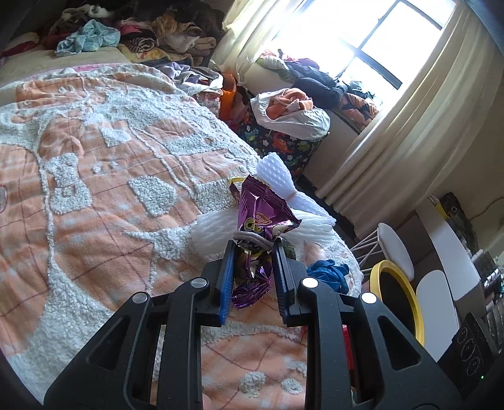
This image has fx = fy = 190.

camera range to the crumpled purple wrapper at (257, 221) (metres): 0.121
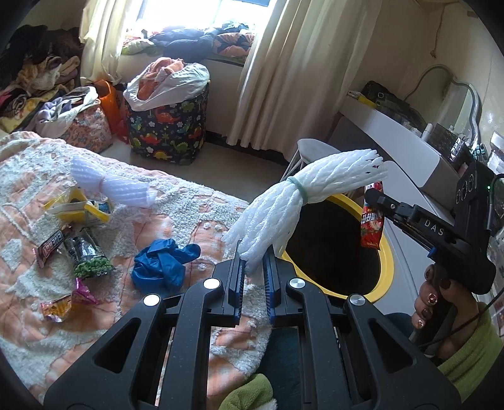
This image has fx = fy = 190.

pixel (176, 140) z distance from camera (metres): 1.017
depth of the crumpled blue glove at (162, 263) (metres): 0.173
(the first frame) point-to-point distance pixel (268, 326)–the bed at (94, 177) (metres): 0.243
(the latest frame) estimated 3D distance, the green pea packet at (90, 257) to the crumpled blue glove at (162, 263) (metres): 0.088
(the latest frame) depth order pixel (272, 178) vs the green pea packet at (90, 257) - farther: pixel (272, 178)
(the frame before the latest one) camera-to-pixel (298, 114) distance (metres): 0.973
